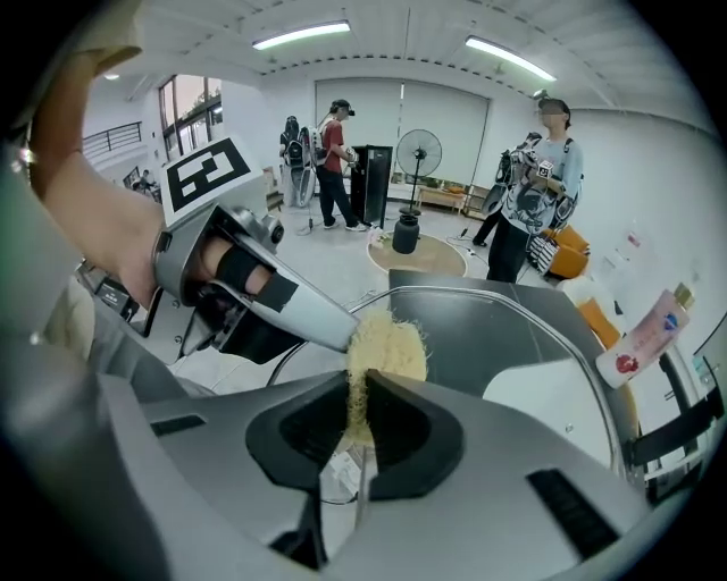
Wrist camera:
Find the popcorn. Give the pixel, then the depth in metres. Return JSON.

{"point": null, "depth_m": null}

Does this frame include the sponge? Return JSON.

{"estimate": true}

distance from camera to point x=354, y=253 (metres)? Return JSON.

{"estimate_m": 1.85}

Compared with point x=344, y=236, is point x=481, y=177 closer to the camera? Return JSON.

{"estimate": false}

